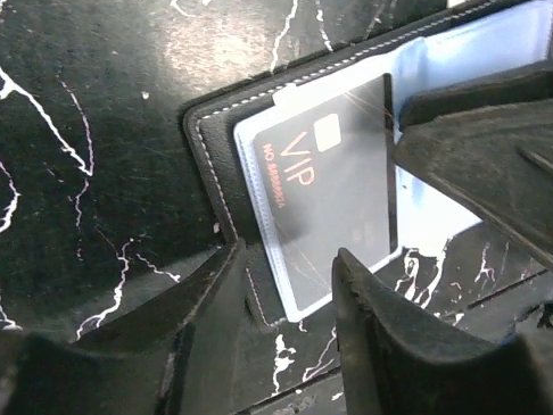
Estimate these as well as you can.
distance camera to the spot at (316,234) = 17.1 cm.
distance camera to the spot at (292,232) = 16.6 cm.
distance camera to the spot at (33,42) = 10.1 cm.
